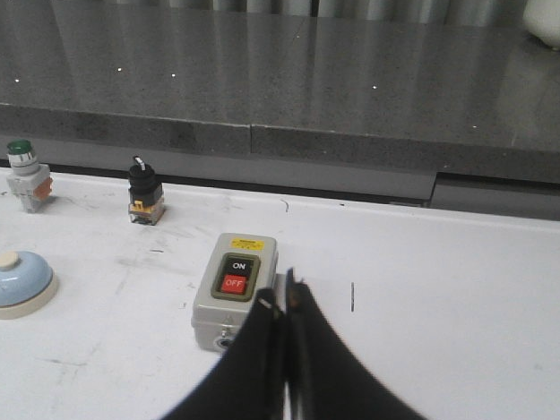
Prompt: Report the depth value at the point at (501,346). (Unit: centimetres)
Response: 38.1 centimetres

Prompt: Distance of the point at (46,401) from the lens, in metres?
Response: 0.324 metres

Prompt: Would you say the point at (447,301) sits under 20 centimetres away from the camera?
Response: No

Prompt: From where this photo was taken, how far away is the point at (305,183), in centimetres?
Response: 56.5 centimetres

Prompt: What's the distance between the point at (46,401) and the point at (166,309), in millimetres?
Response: 113 millimetres

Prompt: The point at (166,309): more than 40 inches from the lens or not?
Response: No

